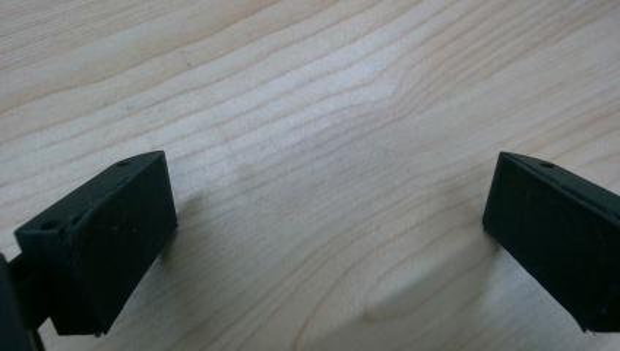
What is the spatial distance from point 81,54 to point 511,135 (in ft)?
0.507

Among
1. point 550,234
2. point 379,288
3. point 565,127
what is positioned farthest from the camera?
point 565,127

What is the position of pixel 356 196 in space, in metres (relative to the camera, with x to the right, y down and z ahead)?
(0.015, 0.007, 0.097)

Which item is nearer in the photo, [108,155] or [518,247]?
[518,247]

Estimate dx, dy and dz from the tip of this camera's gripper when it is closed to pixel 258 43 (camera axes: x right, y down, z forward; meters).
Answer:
(-0.030, -0.056, 0.006)

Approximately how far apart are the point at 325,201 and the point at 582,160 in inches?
3.38

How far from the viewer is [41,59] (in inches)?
4.48

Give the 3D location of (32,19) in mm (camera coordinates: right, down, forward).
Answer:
(-105, -59, 120)

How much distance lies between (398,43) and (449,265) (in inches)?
3.22

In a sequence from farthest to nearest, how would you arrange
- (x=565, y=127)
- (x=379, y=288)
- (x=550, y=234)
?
(x=565, y=127)
(x=379, y=288)
(x=550, y=234)

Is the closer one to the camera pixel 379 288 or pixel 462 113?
pixel 379 288

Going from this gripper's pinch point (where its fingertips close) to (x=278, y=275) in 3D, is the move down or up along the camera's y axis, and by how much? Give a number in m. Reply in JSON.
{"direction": "down", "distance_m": 0.021}

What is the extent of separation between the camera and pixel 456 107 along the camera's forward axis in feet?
0.359

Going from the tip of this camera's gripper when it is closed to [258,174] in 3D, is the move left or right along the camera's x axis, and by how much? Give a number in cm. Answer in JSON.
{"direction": "left", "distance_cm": 2.6}

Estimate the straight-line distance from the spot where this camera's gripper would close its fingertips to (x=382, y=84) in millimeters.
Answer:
42

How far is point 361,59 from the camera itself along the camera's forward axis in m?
0.116

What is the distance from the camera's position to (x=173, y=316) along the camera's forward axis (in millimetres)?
84

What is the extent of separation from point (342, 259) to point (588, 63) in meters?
0.119

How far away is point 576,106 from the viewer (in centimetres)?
11.1

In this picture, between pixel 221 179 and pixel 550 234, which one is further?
pixel 221 179

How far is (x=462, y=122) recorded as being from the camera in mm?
107

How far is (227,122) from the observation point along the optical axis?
10.6 centimetres

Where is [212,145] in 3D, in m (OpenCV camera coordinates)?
(-0.031, -0.009, 0.102)

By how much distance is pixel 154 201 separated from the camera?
0.075 metres

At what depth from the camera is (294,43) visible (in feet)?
0.389

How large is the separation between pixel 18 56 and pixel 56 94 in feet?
0.078
